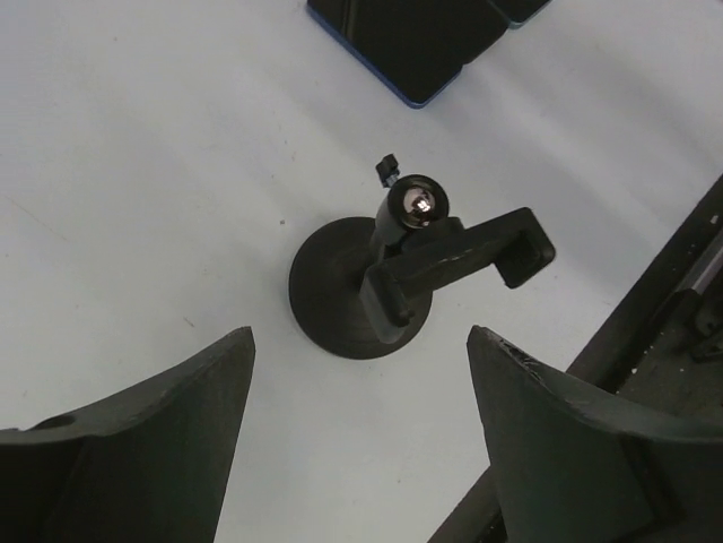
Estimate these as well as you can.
Is the surface at (72,231) nearer than 80 cm to the camera or not? True or false?
=> true
Is the surface at (651,205) nearer than 80 cm to the camera or not? True or false?
=> true
Is the surface at (269,151) nearer than 60 cm to the camera or not? True or false?
=> true
